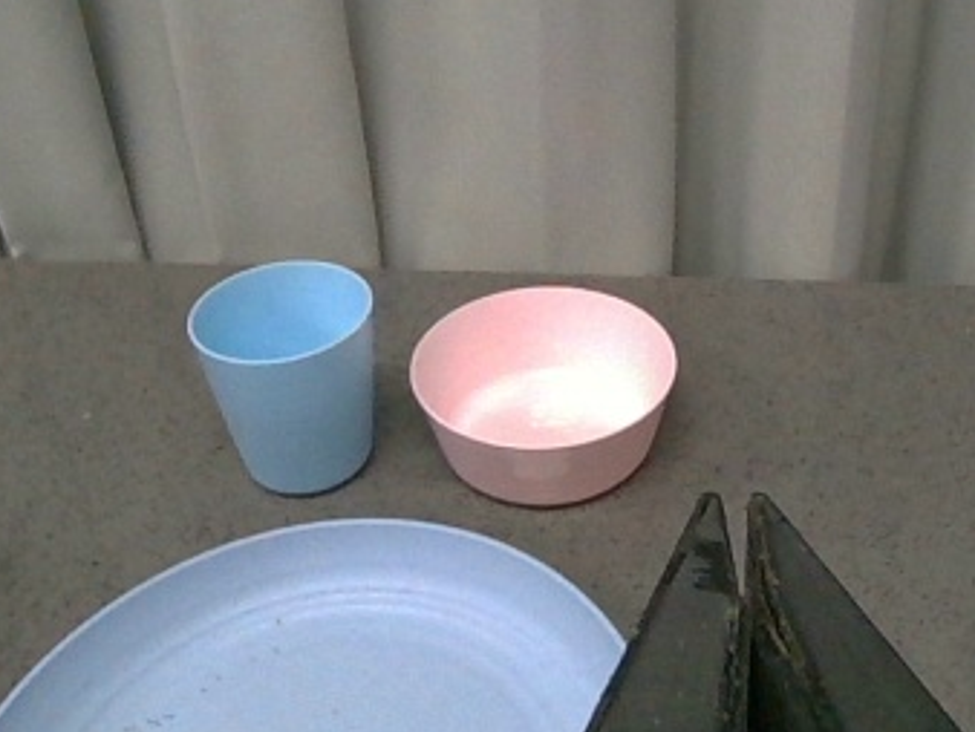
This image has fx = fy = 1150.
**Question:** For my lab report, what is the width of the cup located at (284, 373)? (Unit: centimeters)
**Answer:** 6.8 centimeters

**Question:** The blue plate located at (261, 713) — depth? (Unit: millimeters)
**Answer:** 406 millimeters

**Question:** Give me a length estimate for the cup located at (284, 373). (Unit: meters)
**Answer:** 0.103 meters

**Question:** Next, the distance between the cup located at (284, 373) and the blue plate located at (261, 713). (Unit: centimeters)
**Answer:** 12.9 centimeters

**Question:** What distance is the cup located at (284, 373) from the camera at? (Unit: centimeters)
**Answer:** 46.1 centimeters

